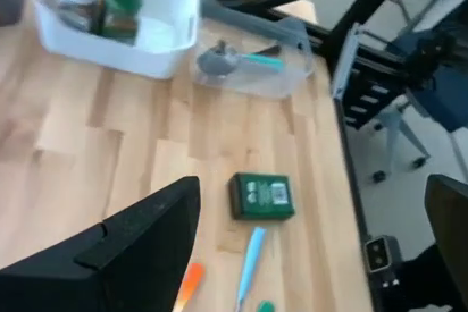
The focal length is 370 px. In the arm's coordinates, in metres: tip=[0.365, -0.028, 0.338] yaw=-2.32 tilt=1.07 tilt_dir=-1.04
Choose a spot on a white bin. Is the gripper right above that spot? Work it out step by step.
White bin: pixel (131, 57)
Going straight down, the gripper lands: below the picture
Error right in the picture ≈ -0.079 m
Error up in the picture ≈ 0.318 m
Picture right, in the arm's axes = (cos(yaw), sin(yaw)) = (cos(-2.32), sin(-2.32)) = (-0.681, -0.732)
Picture up, in the arm's axes = (-sin(yaw), cos(yaw)) = (0.732, -0.681)
Move = error right × picture right + error up × picture up = -0.079 × (-0.681, -0.732) + 0.318 × (0.732, -0.681) = (0.287, -0.159) m
New position = tip + move = (0.365, -0.028) + (0.287, -0.159) = (0.652, -0.187) m
Length of the move = √(0.287² + (-0.159)²) = 0.328 m
Lined up (within 0.02 m)? 0.328 ≥ 0.02, so no
